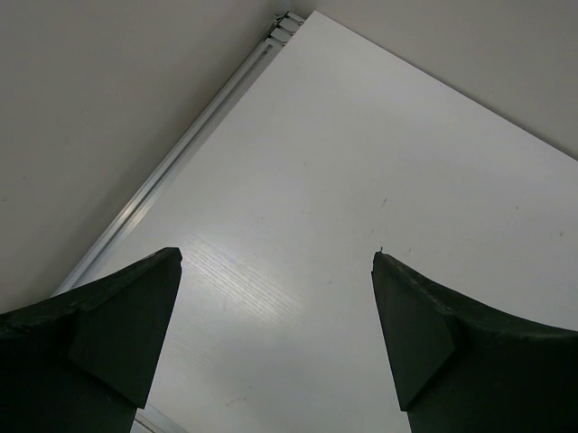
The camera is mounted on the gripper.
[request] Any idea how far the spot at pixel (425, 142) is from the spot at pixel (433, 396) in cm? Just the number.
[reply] 58.7
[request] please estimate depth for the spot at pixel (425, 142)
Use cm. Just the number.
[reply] 61.0
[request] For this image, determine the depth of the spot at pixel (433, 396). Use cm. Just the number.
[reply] 8.7
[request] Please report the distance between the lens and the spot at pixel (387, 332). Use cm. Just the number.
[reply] 12.6
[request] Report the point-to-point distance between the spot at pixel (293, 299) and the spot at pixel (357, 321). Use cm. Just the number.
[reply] 9.7
